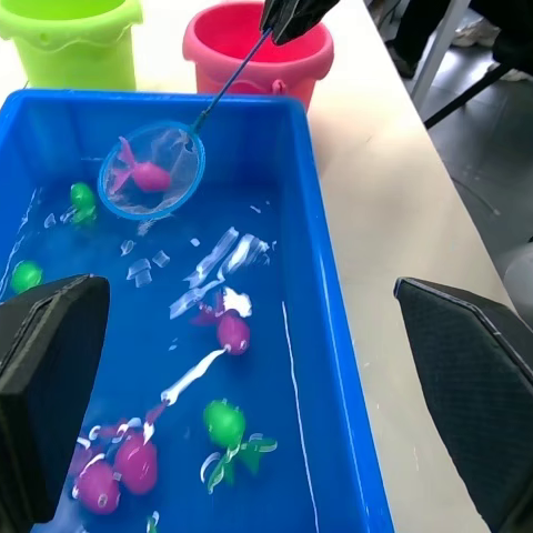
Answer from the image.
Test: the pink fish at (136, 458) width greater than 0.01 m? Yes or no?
Yes
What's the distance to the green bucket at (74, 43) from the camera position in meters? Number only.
0.299
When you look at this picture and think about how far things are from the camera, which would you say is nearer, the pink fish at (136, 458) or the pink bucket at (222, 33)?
pink fish
